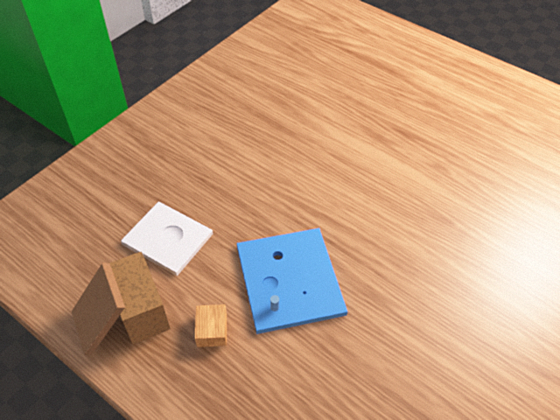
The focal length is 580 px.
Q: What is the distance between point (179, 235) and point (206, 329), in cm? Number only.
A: 15.7
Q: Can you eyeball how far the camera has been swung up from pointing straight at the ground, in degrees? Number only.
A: 38
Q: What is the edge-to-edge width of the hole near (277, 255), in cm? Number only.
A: 1.4
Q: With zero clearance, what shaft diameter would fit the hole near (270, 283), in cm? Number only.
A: 2.0
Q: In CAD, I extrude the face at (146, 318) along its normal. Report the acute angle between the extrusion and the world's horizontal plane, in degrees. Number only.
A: 0
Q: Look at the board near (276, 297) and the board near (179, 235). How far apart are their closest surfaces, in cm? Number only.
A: 4.0
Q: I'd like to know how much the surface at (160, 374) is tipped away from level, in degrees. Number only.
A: 0
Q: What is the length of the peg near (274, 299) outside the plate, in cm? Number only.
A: 2.1
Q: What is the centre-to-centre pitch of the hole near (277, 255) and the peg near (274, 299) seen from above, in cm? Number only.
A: 7.7
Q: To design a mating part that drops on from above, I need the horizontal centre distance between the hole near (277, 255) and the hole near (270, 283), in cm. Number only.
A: 4.3
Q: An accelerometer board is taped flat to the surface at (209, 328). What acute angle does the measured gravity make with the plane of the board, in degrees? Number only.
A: 90
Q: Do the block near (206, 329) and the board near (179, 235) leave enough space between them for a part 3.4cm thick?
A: Yes
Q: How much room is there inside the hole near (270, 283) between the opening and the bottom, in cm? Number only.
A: 0.3
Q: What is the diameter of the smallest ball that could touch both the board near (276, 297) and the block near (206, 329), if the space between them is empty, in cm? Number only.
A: 3.1
